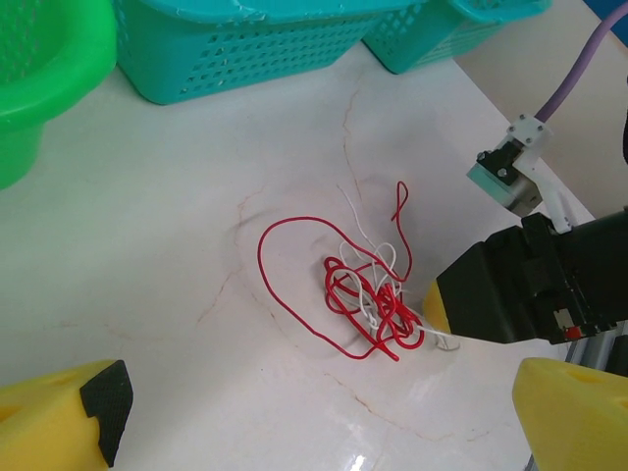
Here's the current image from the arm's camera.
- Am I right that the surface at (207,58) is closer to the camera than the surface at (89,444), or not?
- no
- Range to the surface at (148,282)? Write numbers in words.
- eight inches
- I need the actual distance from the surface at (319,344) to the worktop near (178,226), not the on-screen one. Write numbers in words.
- four inches
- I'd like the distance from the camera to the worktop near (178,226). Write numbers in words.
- nine inches
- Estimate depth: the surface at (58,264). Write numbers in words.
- eight inches
